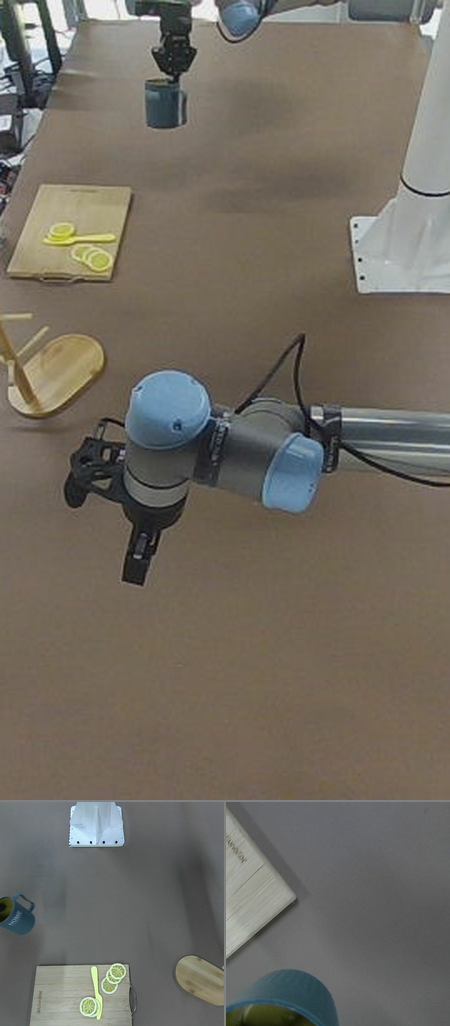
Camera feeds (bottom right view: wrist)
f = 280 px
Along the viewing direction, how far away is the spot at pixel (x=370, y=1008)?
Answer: Roughly 395 millimetres.
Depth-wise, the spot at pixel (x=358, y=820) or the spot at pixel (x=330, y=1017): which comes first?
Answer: The spot at pixel (x=330, y=1017).
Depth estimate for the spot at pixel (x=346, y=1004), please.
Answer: Roughly 403 millimetres.
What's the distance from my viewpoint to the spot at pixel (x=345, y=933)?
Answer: Roughly 384 millimetres.
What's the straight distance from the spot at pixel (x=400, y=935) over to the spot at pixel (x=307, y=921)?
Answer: Roughly 128 millimetres.
